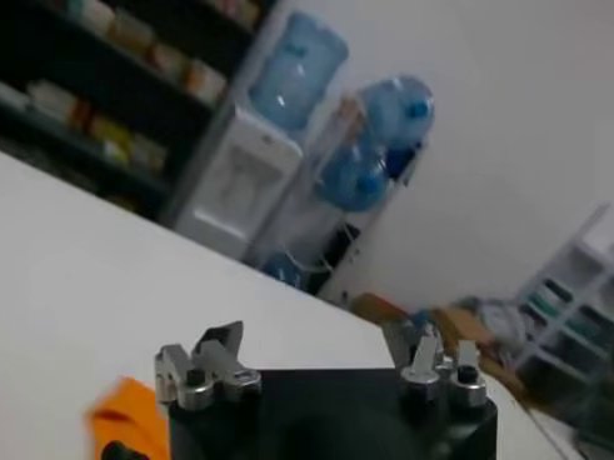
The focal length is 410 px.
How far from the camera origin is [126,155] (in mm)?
1622

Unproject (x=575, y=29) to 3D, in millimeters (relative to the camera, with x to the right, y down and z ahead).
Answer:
(1277, -952, 1972)

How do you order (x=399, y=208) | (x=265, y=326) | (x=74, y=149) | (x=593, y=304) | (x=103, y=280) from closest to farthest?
1. (x=103, y=280)
2. (x=265, y=326)
3. (x=74, y=149)
4. (x=399, y=208)
5. (x=593, y=304)

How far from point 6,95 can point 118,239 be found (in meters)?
1.35

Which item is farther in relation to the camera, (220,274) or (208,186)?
(208,186)

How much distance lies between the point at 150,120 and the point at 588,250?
2484 millimetres

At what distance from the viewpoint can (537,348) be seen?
2.40 m

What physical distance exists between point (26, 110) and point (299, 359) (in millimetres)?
1525

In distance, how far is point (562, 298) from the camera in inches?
95.18

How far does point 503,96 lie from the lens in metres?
2.04

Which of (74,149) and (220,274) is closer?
(220,274)

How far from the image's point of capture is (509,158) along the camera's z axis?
85.98 inches

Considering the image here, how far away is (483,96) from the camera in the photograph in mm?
2026

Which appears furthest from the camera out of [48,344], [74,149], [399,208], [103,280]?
[399,208]

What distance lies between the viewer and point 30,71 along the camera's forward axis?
1.61m

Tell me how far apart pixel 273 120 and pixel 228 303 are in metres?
1.19

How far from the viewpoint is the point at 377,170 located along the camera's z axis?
1.69m

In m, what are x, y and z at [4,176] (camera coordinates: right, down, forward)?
(-0.357, -0.063, 0.472)

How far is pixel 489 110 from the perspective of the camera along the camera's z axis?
2060mm

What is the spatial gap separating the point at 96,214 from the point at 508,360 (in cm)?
254.3

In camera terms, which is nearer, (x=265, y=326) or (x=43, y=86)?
(x=265, y=326)

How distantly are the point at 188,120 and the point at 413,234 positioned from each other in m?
1.30

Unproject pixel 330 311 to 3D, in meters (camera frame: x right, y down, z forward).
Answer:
(0.039, 0.139, 0.698)
